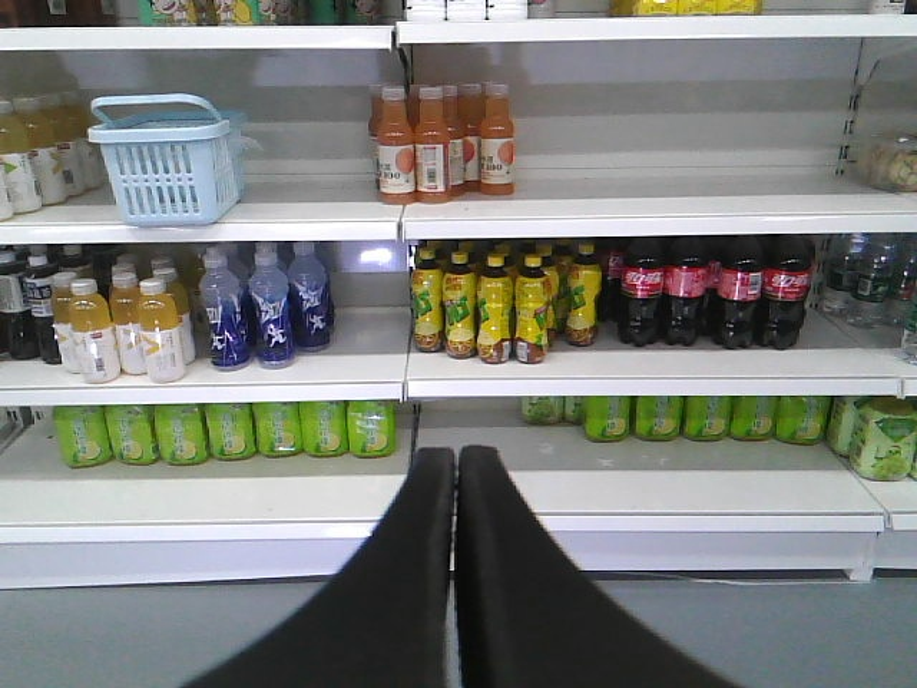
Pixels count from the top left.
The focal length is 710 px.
If this photo were cropped to just its right half, would most of the basket near <174, 164> survive the crop?
1: no
2: yes
Answer: 1
Would the centre of the photo get closer to the handle if the handle were nudged slightly leftward?
1: yes
2: no
Answer: 2
Sharing only one half of the picture, right or left, which half would mostly leave out the handle?
1: left
2: right
Answer: 2
